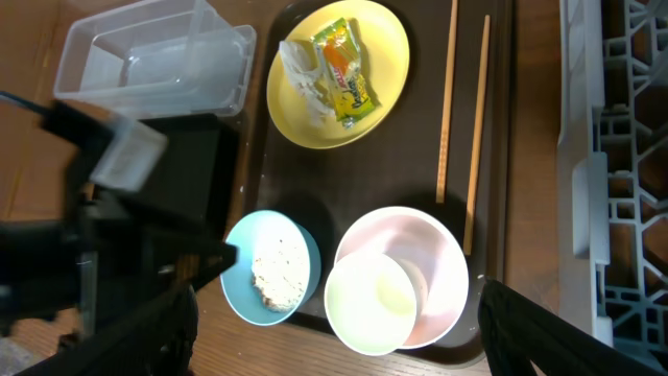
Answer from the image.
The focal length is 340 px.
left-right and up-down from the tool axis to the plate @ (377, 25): Right by 5.0 cm and up by 7.8 cm
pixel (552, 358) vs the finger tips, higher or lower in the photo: Lower
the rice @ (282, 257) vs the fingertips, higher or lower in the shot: Higher
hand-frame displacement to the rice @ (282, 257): Left by 5.8 cm, down by 16.5 cm and forward by 24.9 cm
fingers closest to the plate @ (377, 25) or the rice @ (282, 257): The rice
